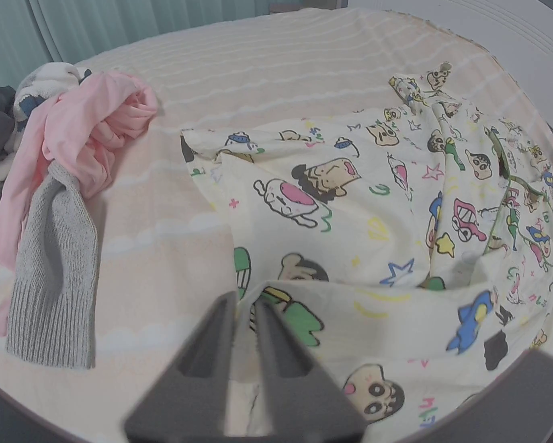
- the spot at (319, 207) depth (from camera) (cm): 15.5
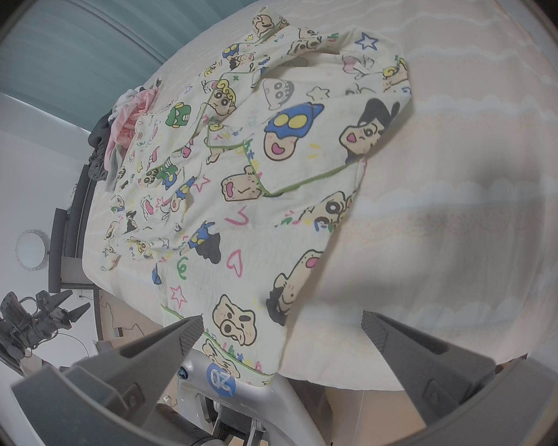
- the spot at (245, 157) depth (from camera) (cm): 14.9
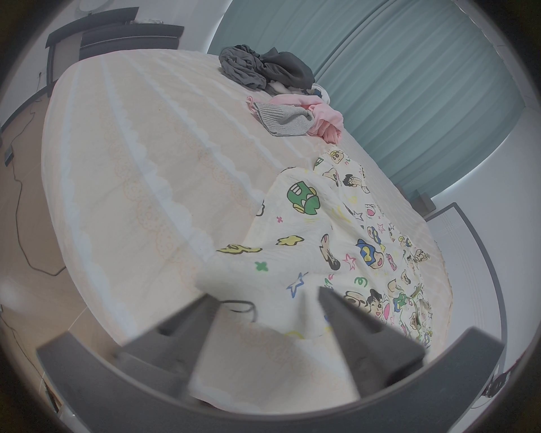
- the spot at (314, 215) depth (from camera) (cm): 17.2
